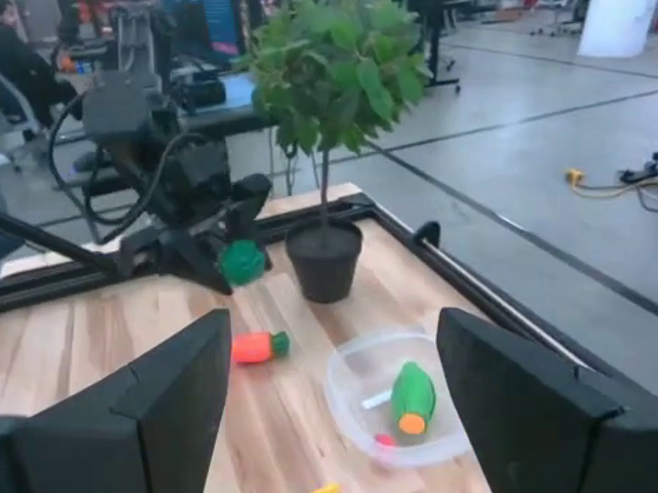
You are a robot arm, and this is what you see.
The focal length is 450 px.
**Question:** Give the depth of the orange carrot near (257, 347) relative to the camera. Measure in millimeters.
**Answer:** 588 mm

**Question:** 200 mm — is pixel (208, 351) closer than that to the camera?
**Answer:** yep

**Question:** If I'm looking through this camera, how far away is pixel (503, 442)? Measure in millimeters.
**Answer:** 81 mm

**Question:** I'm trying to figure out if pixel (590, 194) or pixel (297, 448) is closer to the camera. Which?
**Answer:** pixel (297, 448)

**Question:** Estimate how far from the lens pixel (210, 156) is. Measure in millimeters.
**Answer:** 433 mm

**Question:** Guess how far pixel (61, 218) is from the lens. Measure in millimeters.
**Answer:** 2732 mm

